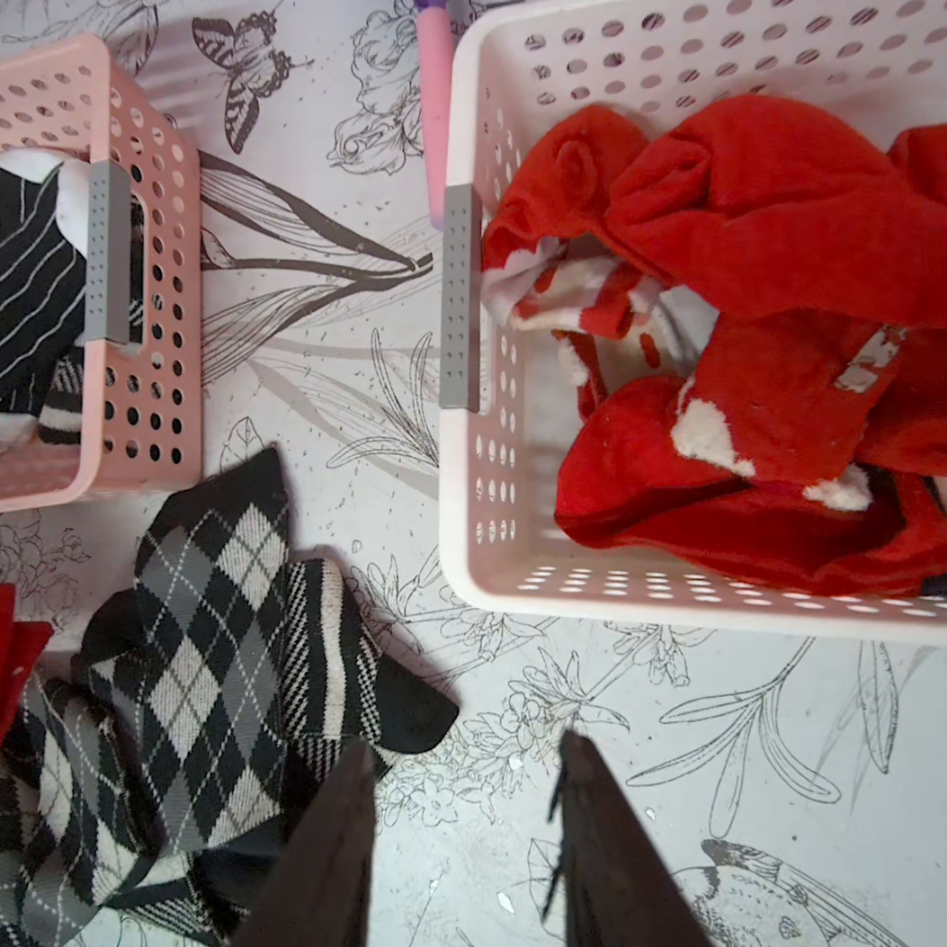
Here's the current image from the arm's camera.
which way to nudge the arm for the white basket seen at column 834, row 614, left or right Right.
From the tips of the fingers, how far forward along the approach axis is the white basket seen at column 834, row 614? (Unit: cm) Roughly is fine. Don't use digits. Eight centimetres.
